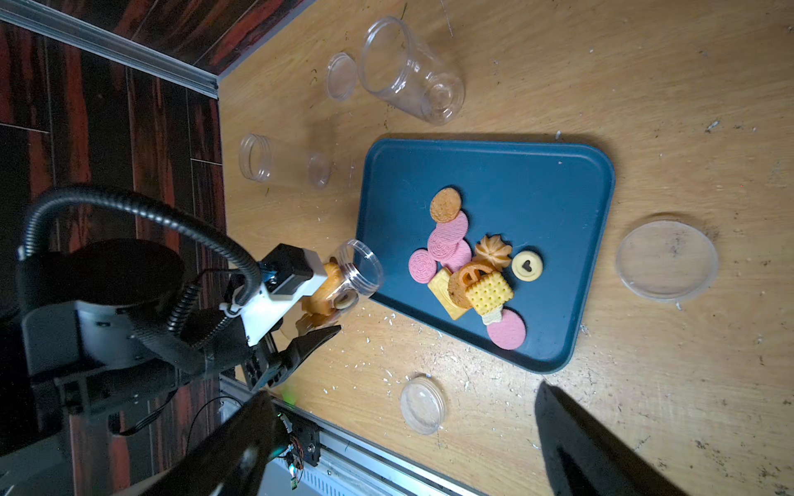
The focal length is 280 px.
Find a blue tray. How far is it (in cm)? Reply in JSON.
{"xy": [537, 180], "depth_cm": 29.2}
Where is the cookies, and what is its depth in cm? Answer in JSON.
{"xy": [468, 266], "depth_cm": 31.5}
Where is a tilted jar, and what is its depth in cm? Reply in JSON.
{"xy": [359, 274], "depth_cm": 30.2}
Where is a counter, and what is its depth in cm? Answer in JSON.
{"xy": [558, 63], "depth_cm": 27.9}
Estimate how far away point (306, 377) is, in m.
0.538
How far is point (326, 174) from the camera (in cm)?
47.6
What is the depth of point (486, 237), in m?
0.321
